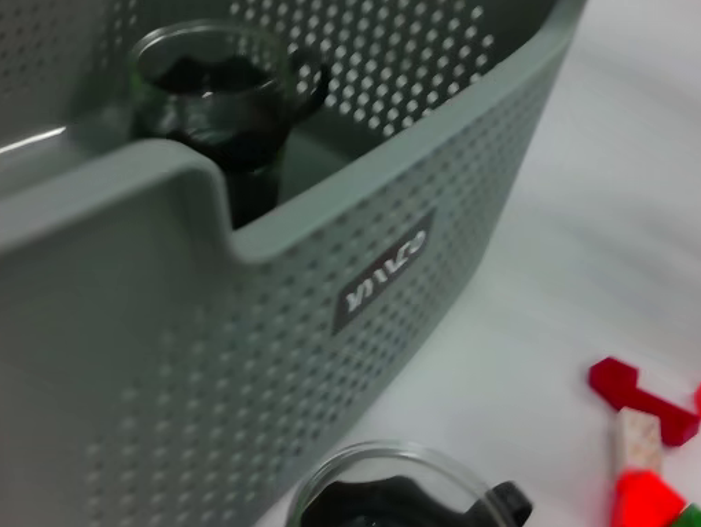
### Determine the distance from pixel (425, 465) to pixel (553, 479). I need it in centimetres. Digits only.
8.6

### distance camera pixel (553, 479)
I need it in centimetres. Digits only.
35.1

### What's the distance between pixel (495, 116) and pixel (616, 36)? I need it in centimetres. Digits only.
48.7

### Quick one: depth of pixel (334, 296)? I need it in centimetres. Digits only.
24.6

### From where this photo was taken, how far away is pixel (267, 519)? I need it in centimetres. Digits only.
30.6

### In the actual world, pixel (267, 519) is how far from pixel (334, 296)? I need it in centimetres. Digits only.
10.5

